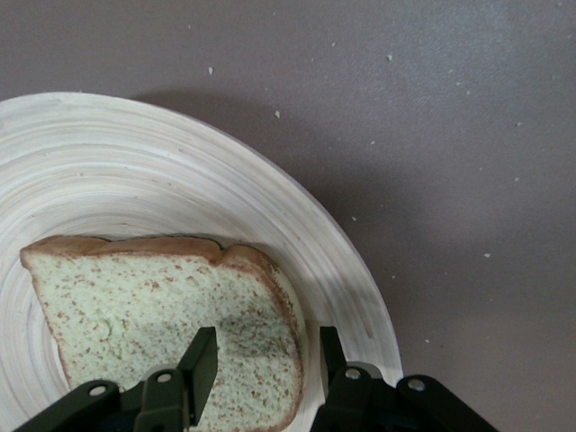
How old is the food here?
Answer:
Can't tell from the photo.
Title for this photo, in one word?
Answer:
Bread
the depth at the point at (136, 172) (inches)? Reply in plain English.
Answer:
Depth: 6 in.
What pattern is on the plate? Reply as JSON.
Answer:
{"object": "plate", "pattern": "concentric rings"}
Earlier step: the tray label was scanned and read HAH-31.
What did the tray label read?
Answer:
It read HAH-31.
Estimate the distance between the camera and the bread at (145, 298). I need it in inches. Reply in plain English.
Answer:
7 in from the camera.
